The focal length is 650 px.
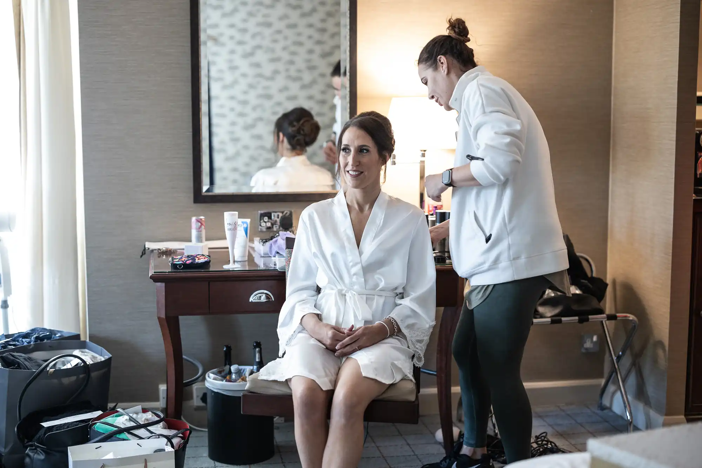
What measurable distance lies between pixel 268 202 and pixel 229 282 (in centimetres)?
57

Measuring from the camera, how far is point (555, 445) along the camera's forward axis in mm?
2539

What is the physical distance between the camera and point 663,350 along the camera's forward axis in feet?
8.83

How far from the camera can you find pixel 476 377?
7.07 ft

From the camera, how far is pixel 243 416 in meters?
2.41

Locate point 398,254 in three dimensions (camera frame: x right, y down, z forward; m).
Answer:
(0.15, 0.07, 2.08)

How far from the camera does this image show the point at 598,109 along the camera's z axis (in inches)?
117

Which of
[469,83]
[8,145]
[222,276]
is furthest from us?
[8,145]

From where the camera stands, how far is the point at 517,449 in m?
1.91

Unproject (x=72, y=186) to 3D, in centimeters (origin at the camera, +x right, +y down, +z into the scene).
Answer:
(-115, -19, 266)

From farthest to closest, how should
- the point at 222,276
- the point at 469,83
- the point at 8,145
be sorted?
the point at 8,145
the point at 222,276
the point at 469,83

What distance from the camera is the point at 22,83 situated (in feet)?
8.90

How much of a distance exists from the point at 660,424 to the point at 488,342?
49.8 inches

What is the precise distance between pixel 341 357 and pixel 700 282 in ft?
5.40

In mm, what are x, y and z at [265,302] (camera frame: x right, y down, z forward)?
(-310, 248, 2350)

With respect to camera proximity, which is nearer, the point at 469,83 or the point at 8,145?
the point at 469,83

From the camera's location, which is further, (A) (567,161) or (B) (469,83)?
(A) (567,161)

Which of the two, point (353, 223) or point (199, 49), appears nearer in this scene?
point (353, 223)

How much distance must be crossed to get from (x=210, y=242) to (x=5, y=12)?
126 cm

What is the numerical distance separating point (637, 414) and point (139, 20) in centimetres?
271

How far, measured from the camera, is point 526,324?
1887mm

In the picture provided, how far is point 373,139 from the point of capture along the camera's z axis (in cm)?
213

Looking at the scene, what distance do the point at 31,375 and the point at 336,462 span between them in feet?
3.72
